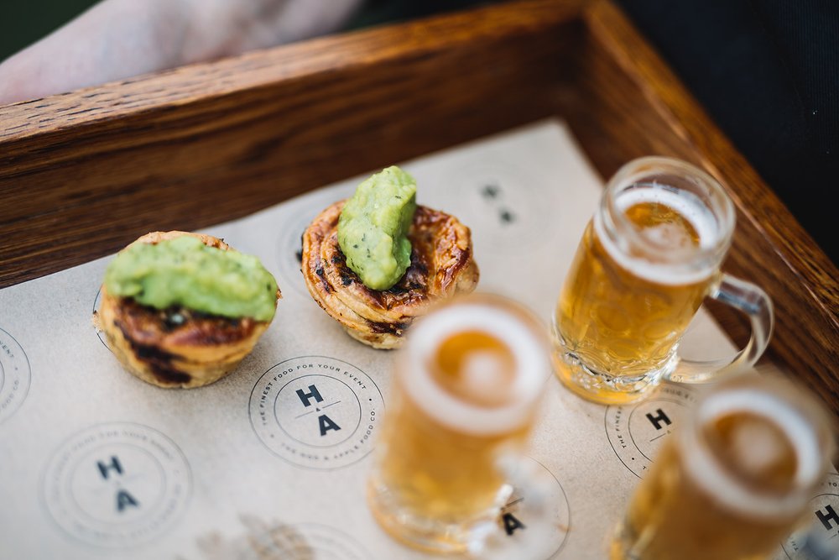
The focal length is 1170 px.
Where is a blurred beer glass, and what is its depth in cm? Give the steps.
Location: (459, 423)
Edges: (419, 546), (497, 297)
Apparent span = √((497 - 419)² + (546 - 297)²) = 261 px
True span ≈ 7.0 cm
Depth = focal length × true span / apparent span = 1170 × 7.0 / 261 = 31.4 cm
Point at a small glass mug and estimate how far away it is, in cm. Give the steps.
Location: (650, 285)
Edges: (605, 402), (695, 167)
Apparent span = √((695 - 605)² + (402 - 167)²) = 252 px
True span ≈ 7.8 cm
Depth = focal length × true span / apparent span = 1170 × 7.8 / 252 = 36.2 cm
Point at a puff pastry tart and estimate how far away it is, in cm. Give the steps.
Location: (184, 325)
Edges: (102, 332), (277, 288)
Apparent span = √((277 - 102)² + (332 - 288)²) = 180 px
True span ≈ 5.2 cm
Depth = focal length × true span / apparent span = 1170 × 5.2 / 180 = 33.8 cm
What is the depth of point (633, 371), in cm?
37.6
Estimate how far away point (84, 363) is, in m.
0.362
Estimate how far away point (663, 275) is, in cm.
34.3
